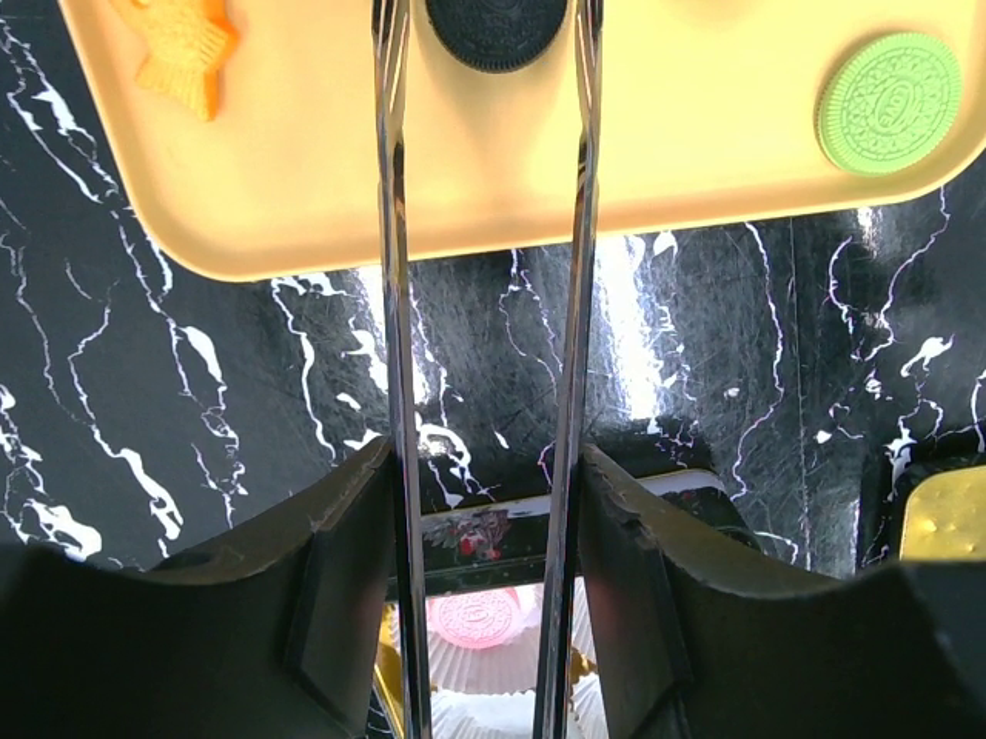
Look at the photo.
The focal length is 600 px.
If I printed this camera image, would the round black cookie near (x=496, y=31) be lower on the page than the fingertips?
no
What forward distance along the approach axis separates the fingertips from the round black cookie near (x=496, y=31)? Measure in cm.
13.0
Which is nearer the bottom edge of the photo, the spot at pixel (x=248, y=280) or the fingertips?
the fingertips
